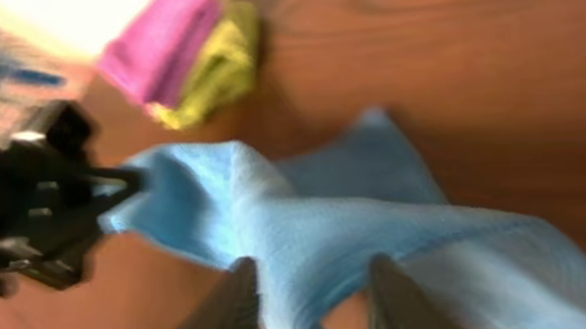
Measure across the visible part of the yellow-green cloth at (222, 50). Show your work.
Physical size ≈ 16.6 cm
Edges: (188, 126), (245, 2)
Size in the image = √((245 − 188)² + (126 − 2)²) = 136 px
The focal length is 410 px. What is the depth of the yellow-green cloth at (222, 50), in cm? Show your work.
Distance from the camera = focal length × physical size / size in the image = 410 × 16.6 / 136 = 50.0 cm
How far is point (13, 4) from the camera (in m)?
0.92
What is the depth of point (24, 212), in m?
0.25
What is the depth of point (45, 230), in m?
0.24
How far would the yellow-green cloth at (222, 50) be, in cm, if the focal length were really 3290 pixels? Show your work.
Distance from the camera = focal length × physical size / size in the image = 3290 × 16.6 / 136 = 401.6 cm
